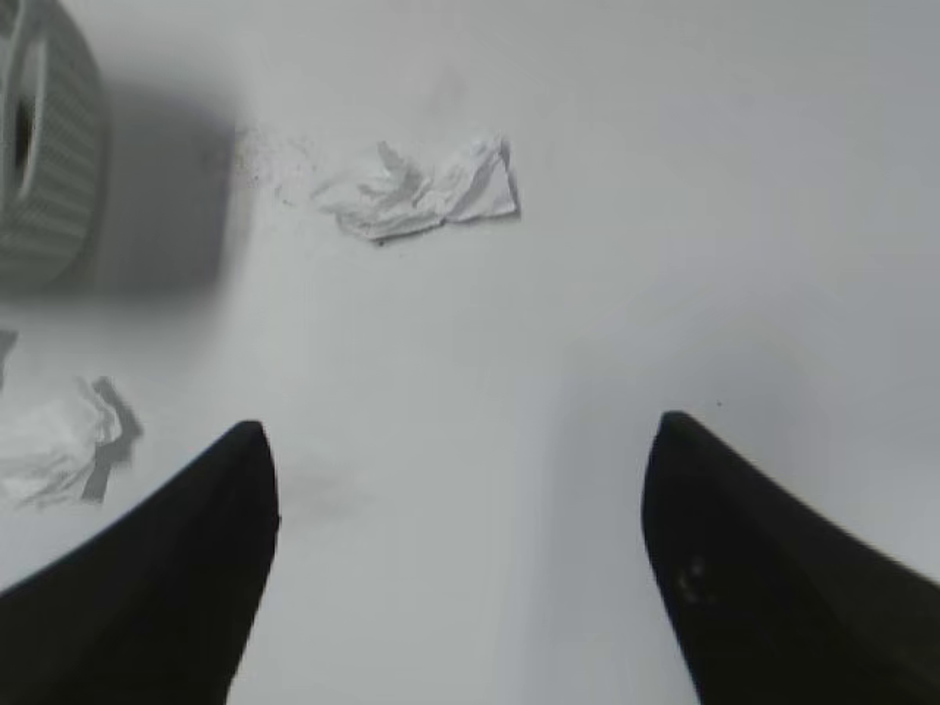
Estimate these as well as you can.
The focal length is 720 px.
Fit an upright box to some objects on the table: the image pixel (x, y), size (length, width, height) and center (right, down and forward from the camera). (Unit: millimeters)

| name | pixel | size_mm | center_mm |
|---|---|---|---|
| crumpled white tissue | [385, 196] | [98, 42, 40] | [-28, -85, 376] |

